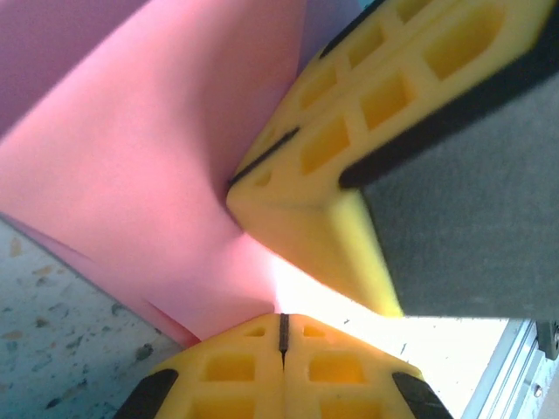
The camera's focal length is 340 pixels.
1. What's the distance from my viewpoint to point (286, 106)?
0.079 m
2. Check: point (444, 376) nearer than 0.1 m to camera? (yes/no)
no
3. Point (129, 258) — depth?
0.068 m
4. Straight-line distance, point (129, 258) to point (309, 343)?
0.042 m
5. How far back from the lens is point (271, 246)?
0.076 m
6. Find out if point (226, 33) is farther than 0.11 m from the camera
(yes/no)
no
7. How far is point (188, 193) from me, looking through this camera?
0.074 m
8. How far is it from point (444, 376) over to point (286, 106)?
0.169 m
